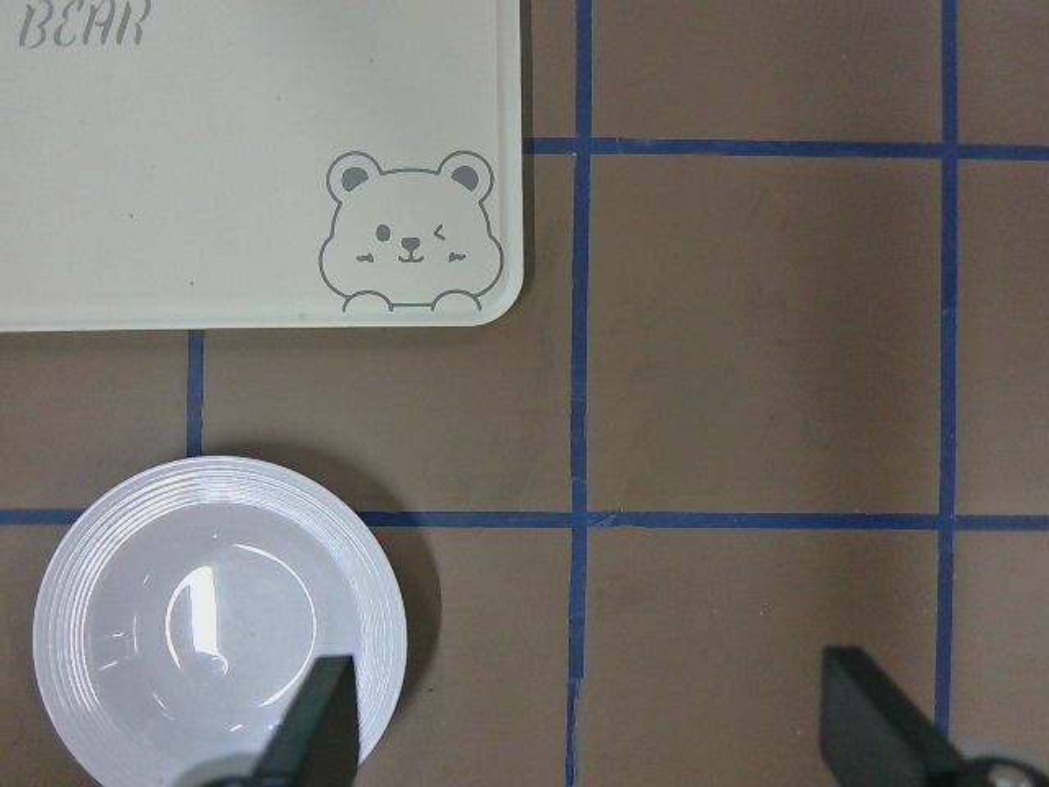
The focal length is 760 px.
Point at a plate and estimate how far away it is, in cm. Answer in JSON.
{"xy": [212, 633], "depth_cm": 48.4}
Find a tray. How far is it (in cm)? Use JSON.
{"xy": [245, 163], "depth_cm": 48.3}
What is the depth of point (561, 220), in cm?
48.9
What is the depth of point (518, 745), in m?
0.493
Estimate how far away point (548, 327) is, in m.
0.490
